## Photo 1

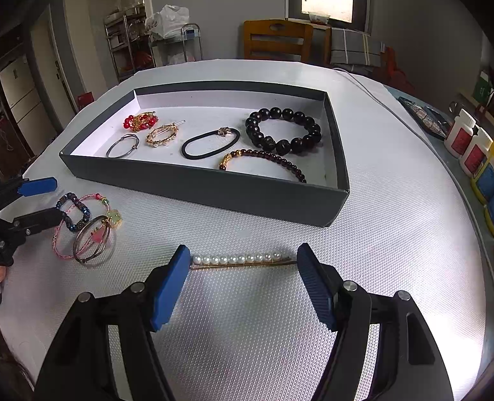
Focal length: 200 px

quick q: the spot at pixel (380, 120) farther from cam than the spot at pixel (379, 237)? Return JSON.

{"estimate": true}

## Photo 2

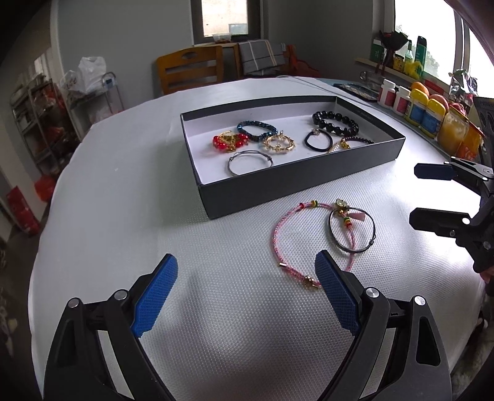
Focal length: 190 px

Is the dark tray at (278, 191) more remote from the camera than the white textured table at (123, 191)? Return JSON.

{"estimate": false}

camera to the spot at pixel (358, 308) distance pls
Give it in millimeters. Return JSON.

{"estimate_mm": 60}

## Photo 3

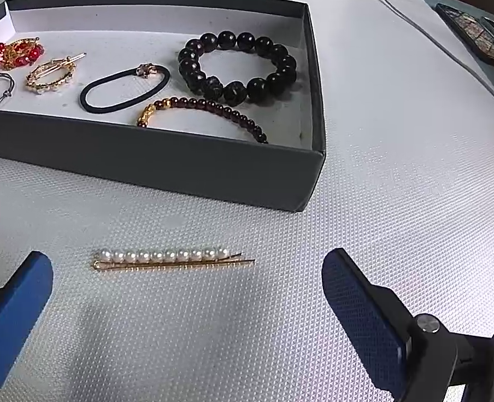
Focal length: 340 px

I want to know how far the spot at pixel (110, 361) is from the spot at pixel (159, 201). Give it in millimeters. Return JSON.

{"estimate_mm": 79}

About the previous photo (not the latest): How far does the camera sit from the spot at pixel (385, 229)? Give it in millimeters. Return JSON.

{"estimate_mm": 148}

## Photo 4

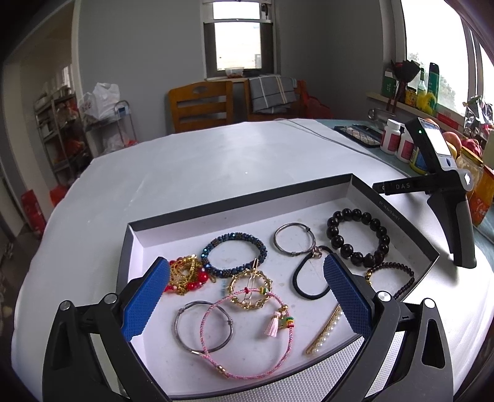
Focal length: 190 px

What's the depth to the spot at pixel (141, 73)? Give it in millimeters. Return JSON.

{"estimate_mm": 869}

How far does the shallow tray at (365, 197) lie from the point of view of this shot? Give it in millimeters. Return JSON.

{"estimate_mm": 220}

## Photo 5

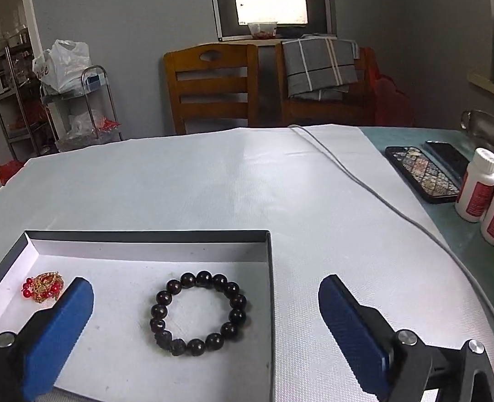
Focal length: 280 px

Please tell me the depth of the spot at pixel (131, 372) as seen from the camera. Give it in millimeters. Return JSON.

{"estimate_mm": 179}

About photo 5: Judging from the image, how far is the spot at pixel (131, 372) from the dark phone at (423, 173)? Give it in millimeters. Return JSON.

{"estimate_mm": 464}

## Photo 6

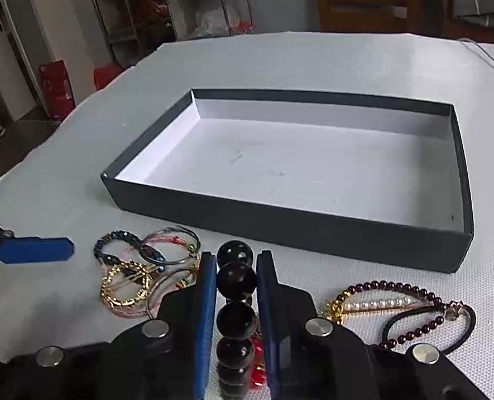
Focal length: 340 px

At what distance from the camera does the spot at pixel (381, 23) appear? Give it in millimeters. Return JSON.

{"estimate_mm": 1063}

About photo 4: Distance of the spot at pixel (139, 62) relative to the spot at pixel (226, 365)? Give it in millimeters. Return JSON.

{"estimate_mm": 1429}

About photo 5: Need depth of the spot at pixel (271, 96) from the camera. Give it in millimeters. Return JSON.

{"estimate_mm": 1136}

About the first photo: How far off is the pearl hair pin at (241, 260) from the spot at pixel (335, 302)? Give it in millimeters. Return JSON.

{"estimate_mm": 68}

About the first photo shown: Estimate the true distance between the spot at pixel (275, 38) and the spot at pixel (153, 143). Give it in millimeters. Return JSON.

{"estimate_mm": 1149}

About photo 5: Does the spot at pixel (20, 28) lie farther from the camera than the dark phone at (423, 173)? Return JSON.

{"estimate": true}

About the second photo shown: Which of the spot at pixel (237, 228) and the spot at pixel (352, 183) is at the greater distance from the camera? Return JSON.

{"estimate": "spot at pixel (352, 183)"}

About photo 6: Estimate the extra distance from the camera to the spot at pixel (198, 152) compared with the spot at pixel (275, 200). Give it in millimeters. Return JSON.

{"estimate_mm": 74}

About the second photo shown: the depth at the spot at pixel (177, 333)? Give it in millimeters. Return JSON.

{"estimate_mm": 101}

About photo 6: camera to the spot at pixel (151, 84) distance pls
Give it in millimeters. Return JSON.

{"estimate_mm": 545}

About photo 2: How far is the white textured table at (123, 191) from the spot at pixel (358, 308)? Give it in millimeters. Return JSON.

{"estimate_mm": 244}

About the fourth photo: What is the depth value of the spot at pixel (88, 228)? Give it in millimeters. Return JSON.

{"estimate_mm": 228}

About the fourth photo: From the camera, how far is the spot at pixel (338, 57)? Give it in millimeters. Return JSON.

{"estimate_mm": 881}

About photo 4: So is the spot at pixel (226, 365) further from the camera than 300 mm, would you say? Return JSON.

{"estimate": false}

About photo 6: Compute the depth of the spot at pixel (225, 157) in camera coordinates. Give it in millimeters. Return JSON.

{"estimate_mm": 341}

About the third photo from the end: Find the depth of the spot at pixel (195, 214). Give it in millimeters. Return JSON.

{"estimate_mm": 197}

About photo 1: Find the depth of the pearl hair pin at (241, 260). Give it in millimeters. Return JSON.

{"estimate_mm": 121}

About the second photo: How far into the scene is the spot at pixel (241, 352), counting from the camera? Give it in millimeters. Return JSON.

{"estimate_mm": 93}

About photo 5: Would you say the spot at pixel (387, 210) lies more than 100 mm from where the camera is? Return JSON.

{"estimate": true}

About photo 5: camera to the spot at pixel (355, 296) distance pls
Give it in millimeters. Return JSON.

{"estimate_mm": 240}

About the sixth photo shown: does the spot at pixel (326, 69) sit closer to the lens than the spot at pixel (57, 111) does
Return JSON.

{"estimate": true}

